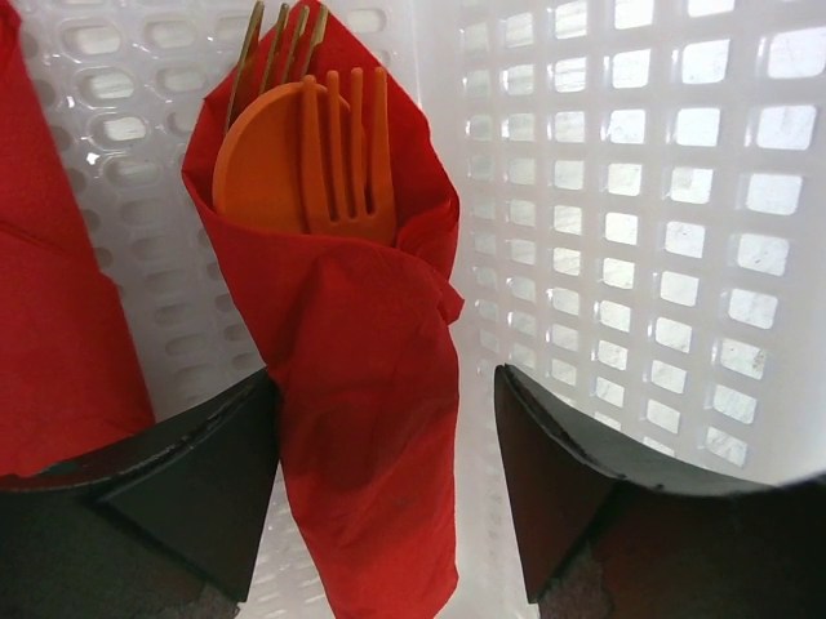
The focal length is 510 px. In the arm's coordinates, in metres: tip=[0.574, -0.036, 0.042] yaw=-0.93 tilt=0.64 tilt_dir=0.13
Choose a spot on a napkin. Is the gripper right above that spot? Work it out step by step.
Napkin: at (349, 316)
Where the gripper would land: (393, 373)
Error right in the image ≈ -0.017 m
Error up in the image ≈ 0.027 m
Image right, in the arm's axes = (cos(yaw), sin(yaw)) = (cos(-0.93), sin(-0.93)) = (0.598, -0.802)
Image up, in the arm's axes = (-sin(yaw), cos(yaw)) = (0.802, 0.598)
Move = error right × image right + error up × image up = -0.017 × (0.598, -0.802) + 0.027 × (0.802, 0.598) = (0.011, 0.030) m
Target = tip + move = (0.574, -0.036) + (0.011, 0.030) = (0.585, -0.006) m
Length of the move = √(0.011² + 0.030²) = 0.032 m
Lined up (within 0.02 m)? 0.032 ≥ 0.02, so no
